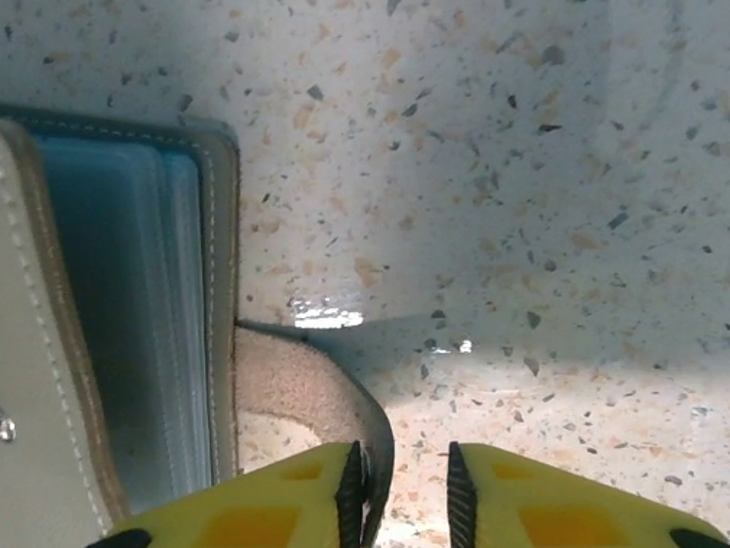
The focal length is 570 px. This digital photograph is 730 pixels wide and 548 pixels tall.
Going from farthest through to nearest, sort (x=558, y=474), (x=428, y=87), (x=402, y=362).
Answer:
(x=402, y=362) > (x=428, y=87) > (x=558, y=474)

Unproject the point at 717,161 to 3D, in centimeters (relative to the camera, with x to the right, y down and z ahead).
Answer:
(5.8, -1.9, 8.9)

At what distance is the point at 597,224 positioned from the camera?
3.84 inches

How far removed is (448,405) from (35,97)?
10.5cm

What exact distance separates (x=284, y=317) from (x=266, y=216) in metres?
0.022

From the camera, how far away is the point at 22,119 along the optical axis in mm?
118

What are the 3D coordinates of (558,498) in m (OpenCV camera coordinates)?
(0.024, 0.028, 0.070)

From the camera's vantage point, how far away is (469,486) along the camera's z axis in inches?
2.90

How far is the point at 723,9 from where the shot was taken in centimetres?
8.1

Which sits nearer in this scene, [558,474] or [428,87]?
[558,474]

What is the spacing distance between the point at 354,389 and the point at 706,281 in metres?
0.070

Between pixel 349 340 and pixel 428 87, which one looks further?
pixel 349 340

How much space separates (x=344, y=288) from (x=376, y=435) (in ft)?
0.101

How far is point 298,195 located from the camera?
0.359 ft

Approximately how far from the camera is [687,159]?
90 mm

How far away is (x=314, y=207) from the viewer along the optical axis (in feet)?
0.359

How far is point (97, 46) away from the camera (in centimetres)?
10.8

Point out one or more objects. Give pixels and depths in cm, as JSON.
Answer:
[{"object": "pale-blue pockets", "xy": [135, 298], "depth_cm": 9.8}, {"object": "grey strap", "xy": [294, 378], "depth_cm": 12.2}]
